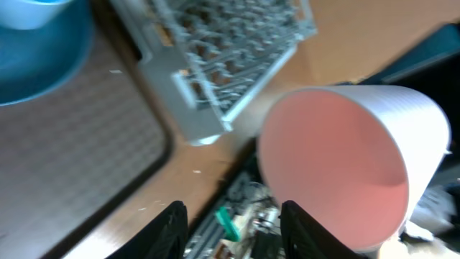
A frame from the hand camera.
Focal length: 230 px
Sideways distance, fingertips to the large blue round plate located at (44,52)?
My estimate is 21.0 cm to the left.
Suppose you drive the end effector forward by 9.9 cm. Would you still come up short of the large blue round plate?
yes
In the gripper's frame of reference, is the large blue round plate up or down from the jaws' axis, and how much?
That's 3.5 cm up, gripper frame.
